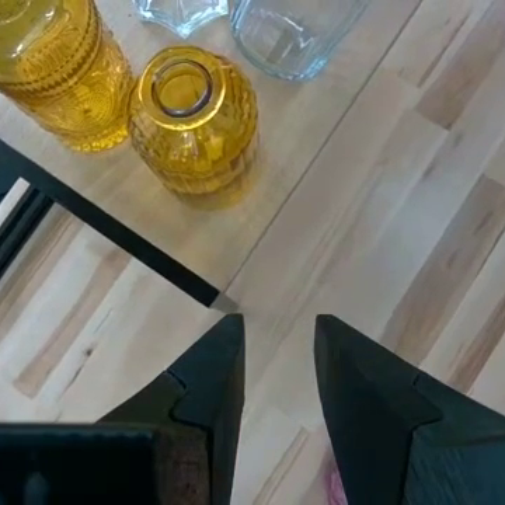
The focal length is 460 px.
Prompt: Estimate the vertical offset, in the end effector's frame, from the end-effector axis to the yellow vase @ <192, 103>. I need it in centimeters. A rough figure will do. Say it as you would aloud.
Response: five centimetres up

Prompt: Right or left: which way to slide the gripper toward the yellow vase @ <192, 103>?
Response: left

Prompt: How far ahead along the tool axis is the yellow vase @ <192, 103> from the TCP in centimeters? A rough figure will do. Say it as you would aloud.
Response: ten centimetres

